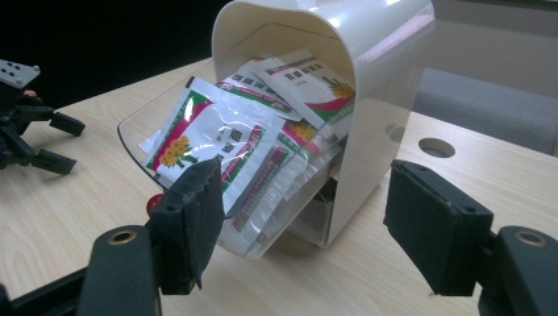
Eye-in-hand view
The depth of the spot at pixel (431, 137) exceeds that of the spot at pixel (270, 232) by 25.1 centimetres.
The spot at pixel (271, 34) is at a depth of 25.8 centimetres.
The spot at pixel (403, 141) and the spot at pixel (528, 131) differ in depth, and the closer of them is the spot at pixel (403, 141).
